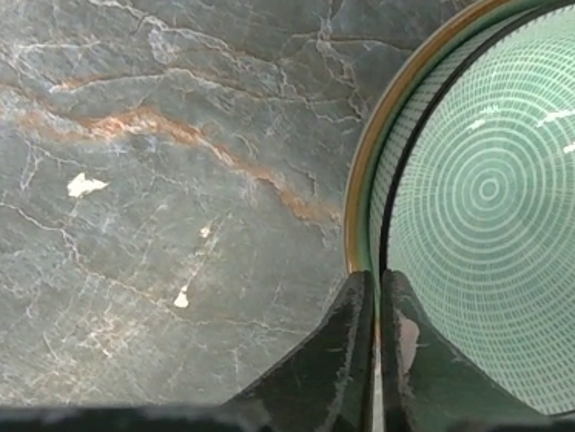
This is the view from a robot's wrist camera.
**Question:** how about the spot at (529, 272), is it farther than 10 cm from the camera
(Y/N)
**Answer:** Y

**Question:** what is distance between the spot at (278, 64) and the pale green bowl @ (569, 187)
**Answer:** ~9.6 cm

**Question:** In three-dimensional space, how far apart are the spot at (105, 377) and the spot at (333, 275)?
**Answer:** ~8.2 cm

**Question:** Please estimate how far the spot at (529, 272) lies from the spot at (264, 226).
**Answer:** ~8.6 cm

**Question:** Which of the two, the spot at (56, 50) or the spot at (333, 275), is further from the camera?
**Answer:** The spot at (333, 275)

**Question:** What's the camera's distance to the pale green bowl @ (569, 187)?
**Answer:** ~19.2 cm

